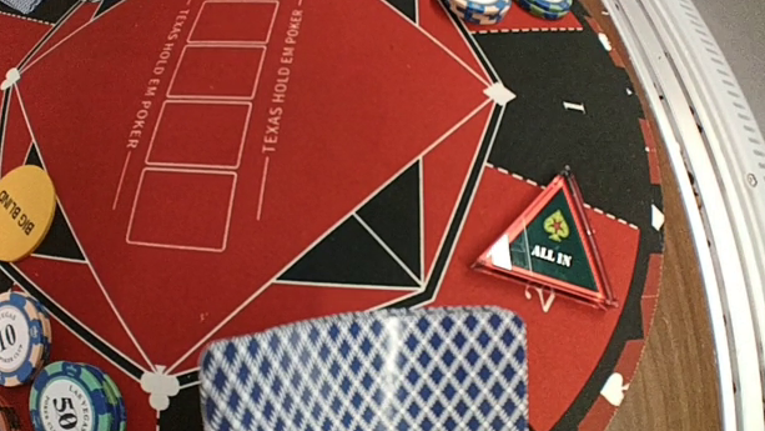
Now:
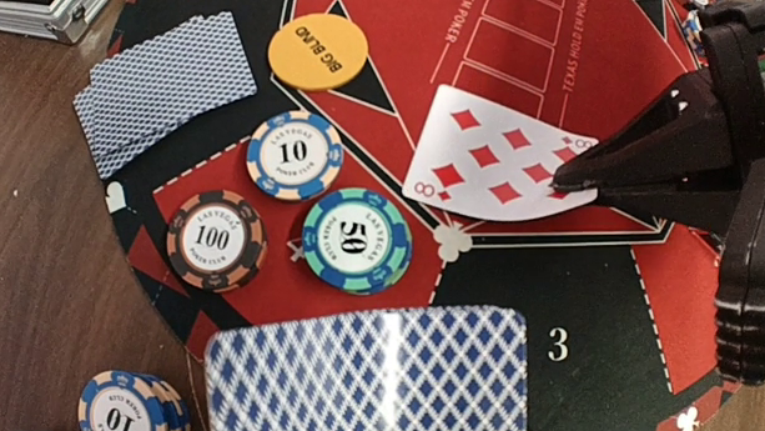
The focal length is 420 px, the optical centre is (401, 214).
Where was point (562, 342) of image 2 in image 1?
out of view
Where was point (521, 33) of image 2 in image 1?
[210, 100]
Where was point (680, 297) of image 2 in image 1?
hidden
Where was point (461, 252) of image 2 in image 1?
[170, 397]
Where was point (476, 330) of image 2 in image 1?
moved
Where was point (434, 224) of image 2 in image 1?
[139, 373]
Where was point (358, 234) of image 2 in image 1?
[68, 408]
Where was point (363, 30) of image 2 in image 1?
[51, 172]
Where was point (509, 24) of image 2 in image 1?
[198, 95]
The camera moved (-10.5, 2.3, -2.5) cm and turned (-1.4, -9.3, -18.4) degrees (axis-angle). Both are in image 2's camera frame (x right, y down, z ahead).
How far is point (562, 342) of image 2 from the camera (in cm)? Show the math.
Same point in image 1: out of view, so can't triangulate
Depth by eye ~ 16.4 cm
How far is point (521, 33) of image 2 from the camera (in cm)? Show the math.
Same point in image 1: (210, 100)
Lens distortion: too large to triangulate
Depth by eye ~ 21.4 cm
